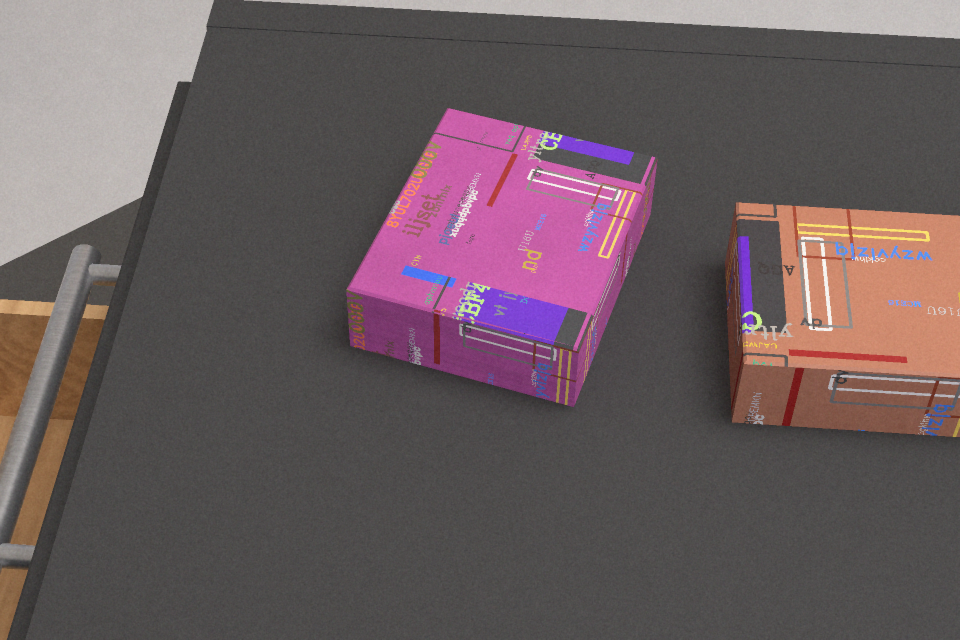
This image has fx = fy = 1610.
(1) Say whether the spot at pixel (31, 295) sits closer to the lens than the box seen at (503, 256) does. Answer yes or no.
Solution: no
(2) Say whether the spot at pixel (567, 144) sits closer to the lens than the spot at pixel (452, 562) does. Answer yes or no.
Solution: no
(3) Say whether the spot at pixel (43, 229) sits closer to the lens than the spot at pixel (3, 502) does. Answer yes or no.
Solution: no
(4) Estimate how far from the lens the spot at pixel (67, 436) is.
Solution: about 74.2 cm
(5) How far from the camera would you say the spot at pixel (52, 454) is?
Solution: about 73.5 cm
